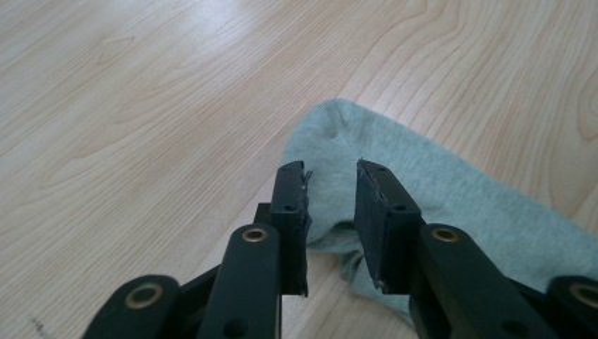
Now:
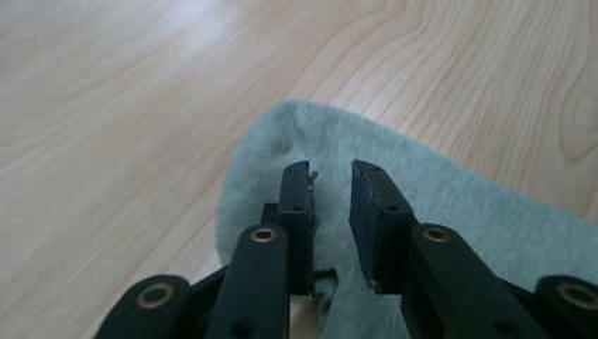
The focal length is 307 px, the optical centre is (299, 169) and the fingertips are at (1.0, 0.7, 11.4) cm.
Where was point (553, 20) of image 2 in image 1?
[574, 22]
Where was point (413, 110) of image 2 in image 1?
[453, 98]
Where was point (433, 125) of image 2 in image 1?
[469, 110]
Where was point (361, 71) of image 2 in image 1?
[407, 65]
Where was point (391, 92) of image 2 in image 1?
[433, 83]
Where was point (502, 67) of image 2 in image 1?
[528, 62]
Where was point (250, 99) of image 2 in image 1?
[315, 88]
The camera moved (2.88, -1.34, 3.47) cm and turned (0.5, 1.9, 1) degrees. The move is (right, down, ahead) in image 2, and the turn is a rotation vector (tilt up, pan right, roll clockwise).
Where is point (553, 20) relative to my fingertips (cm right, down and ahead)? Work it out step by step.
Match in image 1: (574, 22)
Lens distortion: small
With the camera's turn undone = (574, 22) rotated by (-0.5, -1.9, -1) degrees = (553, 25)
Shift in y = 25 − 20 = 5 px, too small to triangulate
Depth ≈ 17.7 cm
Right of the camera ≈ 14.8 cm
Down from the camera ≈ -8.7 cm
Offset = (right, down, depth) − fingertips = (14.8, -8.7, 17.7) − (1.0, 0.7, 11.4) = (13.8, -9.4, 6.3) cm
Between the fingers? no
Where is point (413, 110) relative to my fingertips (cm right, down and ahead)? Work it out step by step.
Match in image 1: (453, 98)
Lens distortion: small
With the camera's turn undone = (453, 98) rotated by (-0.5, -1.9, -1) degrees = (439, 99)
Shift in x = 439 − 413 = 26 px
Pixels from centre = 439 − 299 = 140 px
Depth = (focal length × move right − pixels from centre × move ahead) / shift = (307 × 2.88 − 140 × 3.47) / 26 = (884.16 − 485.8) / 26 = 398.36 / 26 = 15.3 cm
Right of the camera = (x − centre x) × depth / focal length = (413 − 299) × 15.3 / 307 = 5.7 cm
Down from the camera = (y − centre y) × depth / focal length = (110 − 169) × 15.3 / 307 = -2.9 cm
Offset = (right, down, depth) − fingertips = (5.7, -2.9, 15.3) − (1.0, 0.7, 11.4) = (4.7, -3.6, 3.9) cm
Between the fingers? no
